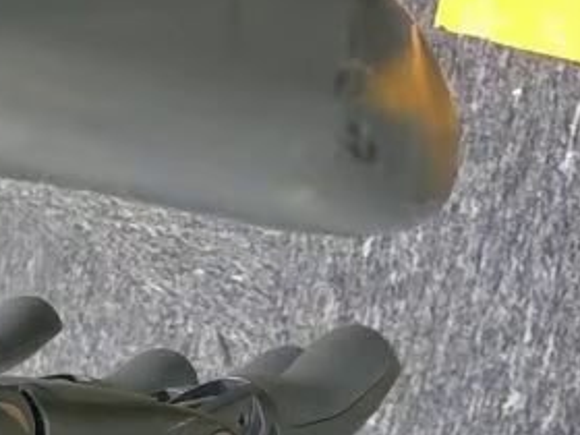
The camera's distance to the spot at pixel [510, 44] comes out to 0.61 metres.
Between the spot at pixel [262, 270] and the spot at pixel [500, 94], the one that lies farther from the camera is the spot at pixel [262, 270].
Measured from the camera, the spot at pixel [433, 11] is 0.64 metres away.
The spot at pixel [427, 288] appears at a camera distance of 0.66 metres.
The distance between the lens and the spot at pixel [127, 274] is 0.84 metres.
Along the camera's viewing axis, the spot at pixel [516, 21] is 0.60 metres out.
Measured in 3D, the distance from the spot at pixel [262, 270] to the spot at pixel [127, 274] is 0.16 metres.
